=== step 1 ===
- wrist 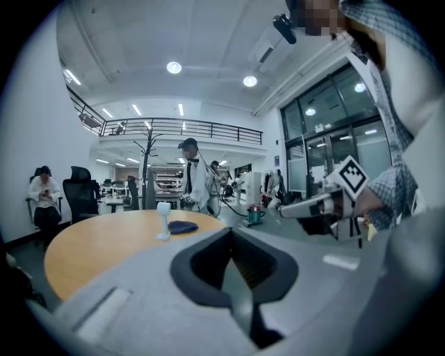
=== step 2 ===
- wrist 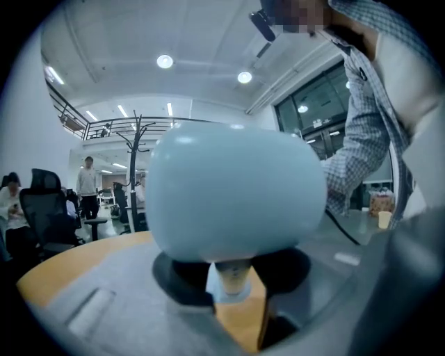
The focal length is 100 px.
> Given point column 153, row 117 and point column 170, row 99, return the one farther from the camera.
point column 170, row 99
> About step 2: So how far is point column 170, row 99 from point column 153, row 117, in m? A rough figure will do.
around 1.3 m
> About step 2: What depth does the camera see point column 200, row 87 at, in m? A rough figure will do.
around 3.3 m
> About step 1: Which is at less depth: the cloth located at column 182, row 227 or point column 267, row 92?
the cloth located at column 182, row 227
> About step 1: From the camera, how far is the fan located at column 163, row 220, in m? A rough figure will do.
around 0.4 m
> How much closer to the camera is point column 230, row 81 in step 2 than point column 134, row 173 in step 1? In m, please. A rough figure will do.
1.5 m
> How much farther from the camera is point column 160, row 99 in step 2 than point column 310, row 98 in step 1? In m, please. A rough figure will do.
0.8 m
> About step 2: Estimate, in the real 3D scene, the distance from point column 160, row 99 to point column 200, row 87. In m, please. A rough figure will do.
around 1.8 m
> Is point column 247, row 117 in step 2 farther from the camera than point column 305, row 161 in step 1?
yes
